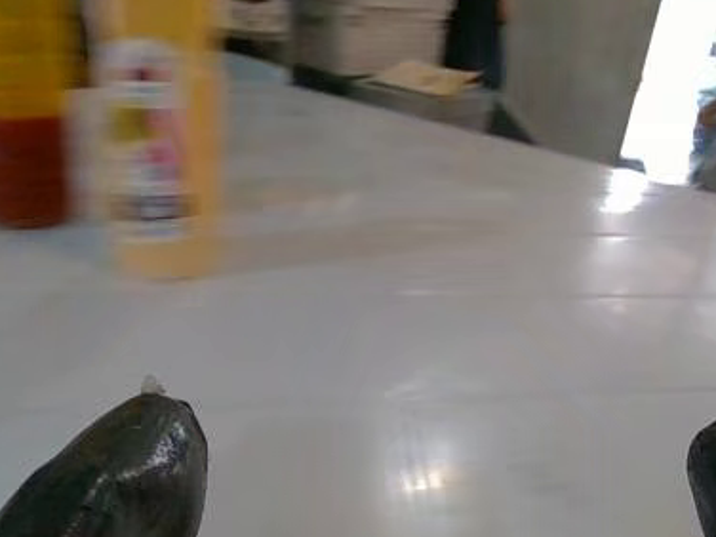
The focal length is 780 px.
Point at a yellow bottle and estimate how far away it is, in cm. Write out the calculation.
Location: (159, 2)
Edge pixels: (103, 111), (217, 107)
Apparent size = √((217 − 103)² + (111 − 107)²) = 114 px
Physical size ≈ 5.1 cm
Distance = focal length × physical size ÷ apparent size = 780 × 5.1 ÷ 114 = 34.9 cm
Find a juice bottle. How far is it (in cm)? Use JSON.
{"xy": [10, 73], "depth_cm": 39.3}
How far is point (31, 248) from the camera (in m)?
0.411
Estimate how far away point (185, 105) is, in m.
0.353
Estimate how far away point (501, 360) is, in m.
0.367
